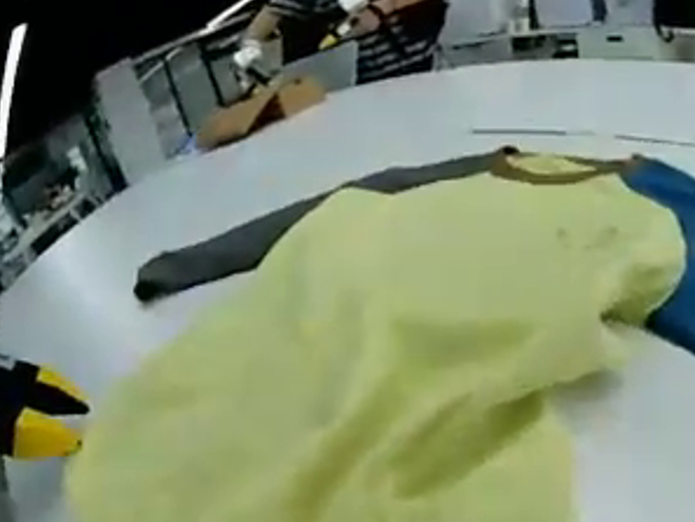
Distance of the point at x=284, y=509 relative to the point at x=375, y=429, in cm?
It's about 4.7 centimetres.
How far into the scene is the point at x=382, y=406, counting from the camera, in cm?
Looks like 18.8 centimetres.
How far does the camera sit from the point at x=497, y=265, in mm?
Its depth is about 230 millimetres.
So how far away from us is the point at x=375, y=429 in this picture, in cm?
Roughly 18.0 centimetres from the viewpoint.
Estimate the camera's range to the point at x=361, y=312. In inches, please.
Looks like 9.7 inches.
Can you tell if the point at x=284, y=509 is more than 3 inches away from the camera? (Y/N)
Y
